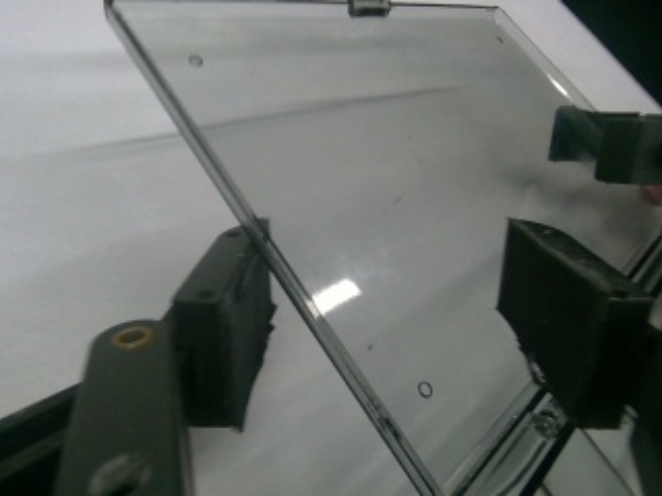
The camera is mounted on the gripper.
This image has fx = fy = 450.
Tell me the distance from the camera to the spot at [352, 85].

From the viewpoint of this photo, the spot at [352, 85] is 7.8 in away.

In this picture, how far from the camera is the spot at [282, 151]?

In this image, the depth of the spot at [282, 151] is roughly 6.3 in.

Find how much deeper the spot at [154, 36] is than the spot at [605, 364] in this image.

Relative to the camera, the spot at [154, 36] is deeper than the spot at [605, 364] by 3.8 in.

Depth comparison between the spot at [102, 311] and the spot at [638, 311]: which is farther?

Of the spot at [102, 311] and the spot at [638, 311], the more remote from the camera is the spot at [102, 311].

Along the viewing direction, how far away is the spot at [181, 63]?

The spot at [181, 63] sits 6.3 in from the camera.

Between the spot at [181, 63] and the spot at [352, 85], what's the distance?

The straight-line distance between the spot at [181, 63] and the spot at [352, 85] is 2.9 in.

